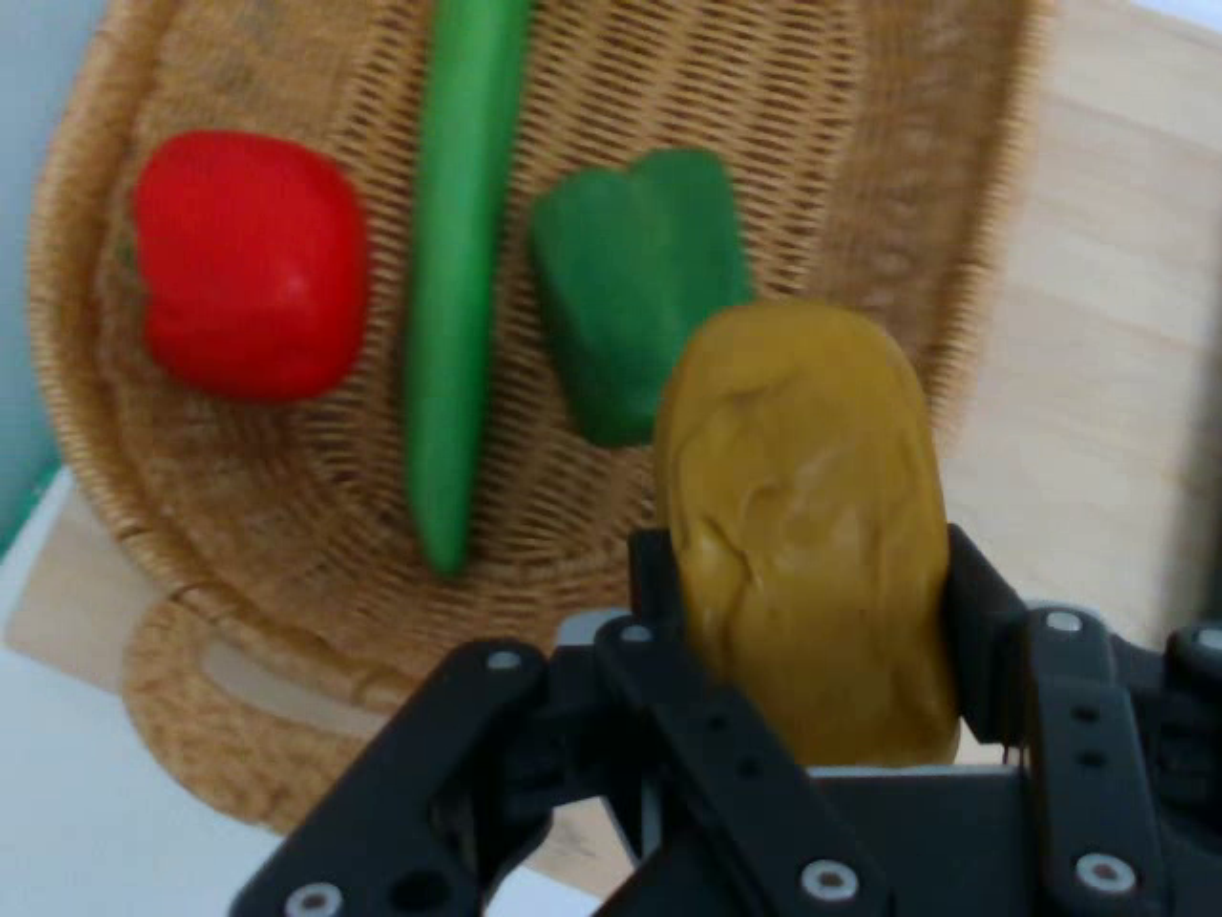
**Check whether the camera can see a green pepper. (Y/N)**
Y

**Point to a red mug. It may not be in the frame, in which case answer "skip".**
skip

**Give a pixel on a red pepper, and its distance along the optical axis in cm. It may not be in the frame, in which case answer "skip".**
(249, 262), 32.6 centimetres

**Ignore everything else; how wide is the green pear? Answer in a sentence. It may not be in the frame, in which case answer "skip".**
skip

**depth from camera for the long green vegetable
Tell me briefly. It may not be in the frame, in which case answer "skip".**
About 36.5 centimetres from the camera.

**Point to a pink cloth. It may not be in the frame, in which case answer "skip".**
skip

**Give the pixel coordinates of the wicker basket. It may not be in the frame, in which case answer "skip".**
(841, 136)

